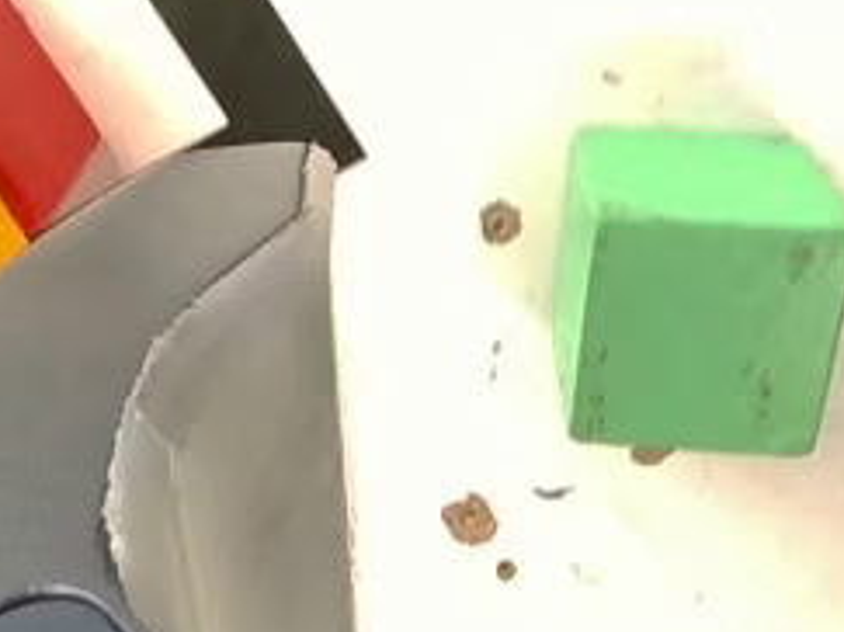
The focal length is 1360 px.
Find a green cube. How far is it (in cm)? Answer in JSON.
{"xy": [703, 269], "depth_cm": 20.3}
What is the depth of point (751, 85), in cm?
23.1
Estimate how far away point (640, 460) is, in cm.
26.6
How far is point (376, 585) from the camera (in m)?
0.28
